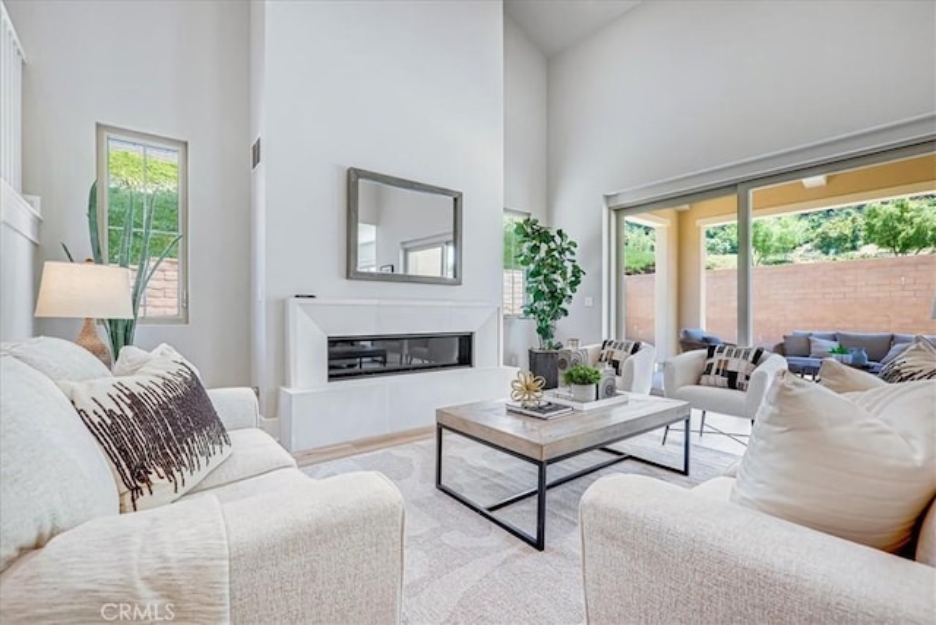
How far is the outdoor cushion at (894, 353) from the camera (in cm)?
329.1
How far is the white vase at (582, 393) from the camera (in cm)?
253.5
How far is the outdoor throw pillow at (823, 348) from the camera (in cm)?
371.7
